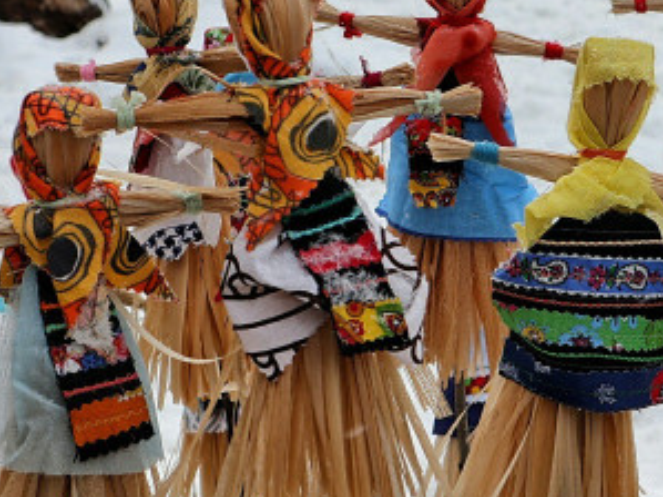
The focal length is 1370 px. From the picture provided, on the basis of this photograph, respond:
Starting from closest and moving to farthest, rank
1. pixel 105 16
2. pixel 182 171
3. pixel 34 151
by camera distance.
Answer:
1. pixel 34 151
2. pixel 182 171
3. pixel 105 16

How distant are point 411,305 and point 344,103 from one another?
1.12ft

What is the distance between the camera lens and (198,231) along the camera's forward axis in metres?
2.69

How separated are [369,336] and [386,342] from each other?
0.03 m

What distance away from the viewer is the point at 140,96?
2.29m

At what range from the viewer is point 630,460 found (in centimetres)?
220

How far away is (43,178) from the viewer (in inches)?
81.6

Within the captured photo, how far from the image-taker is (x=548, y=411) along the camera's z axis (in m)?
2.19

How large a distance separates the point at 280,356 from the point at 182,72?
678mm

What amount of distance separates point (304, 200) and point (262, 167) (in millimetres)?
84

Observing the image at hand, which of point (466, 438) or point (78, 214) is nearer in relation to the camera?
point (78, 214)

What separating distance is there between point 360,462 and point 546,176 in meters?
0.55

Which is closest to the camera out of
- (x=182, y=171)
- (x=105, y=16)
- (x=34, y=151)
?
(x=34, y=151)

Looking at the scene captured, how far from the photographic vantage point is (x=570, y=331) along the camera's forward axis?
210cm

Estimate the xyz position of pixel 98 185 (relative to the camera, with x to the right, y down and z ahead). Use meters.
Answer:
(-0.35, -0.10, 2.13)

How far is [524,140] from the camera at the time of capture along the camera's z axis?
16.9 ft

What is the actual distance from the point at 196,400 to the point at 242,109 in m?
0.97

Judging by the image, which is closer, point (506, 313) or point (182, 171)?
point (506, 313)

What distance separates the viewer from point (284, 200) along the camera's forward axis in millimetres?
2135

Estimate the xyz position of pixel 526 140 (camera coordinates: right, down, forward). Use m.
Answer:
(0.74, -0.41, 5.16)

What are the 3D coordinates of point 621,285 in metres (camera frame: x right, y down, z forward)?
(0.45, 0.06, 2.08)

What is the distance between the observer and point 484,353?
108 inches
